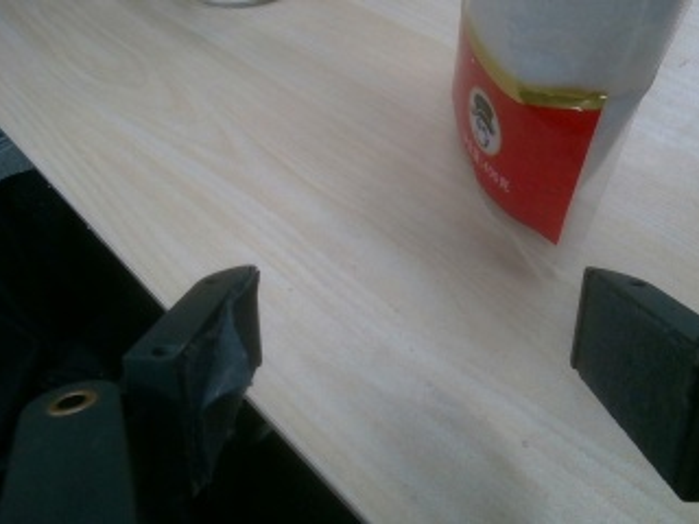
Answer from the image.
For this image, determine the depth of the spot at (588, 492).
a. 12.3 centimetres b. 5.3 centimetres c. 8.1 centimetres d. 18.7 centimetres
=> a. 12.3 centimetres
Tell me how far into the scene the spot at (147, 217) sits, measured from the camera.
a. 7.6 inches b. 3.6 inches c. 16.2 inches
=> a. 7.6 inches
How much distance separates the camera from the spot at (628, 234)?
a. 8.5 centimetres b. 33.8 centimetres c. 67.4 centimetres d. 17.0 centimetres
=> d. 17.0 centimetres
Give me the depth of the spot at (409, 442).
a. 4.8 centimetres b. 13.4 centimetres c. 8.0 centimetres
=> b. 13.4 centimetres
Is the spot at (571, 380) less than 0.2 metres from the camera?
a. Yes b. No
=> a. Yes
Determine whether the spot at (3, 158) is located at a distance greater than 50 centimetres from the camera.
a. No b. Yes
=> b. Yes
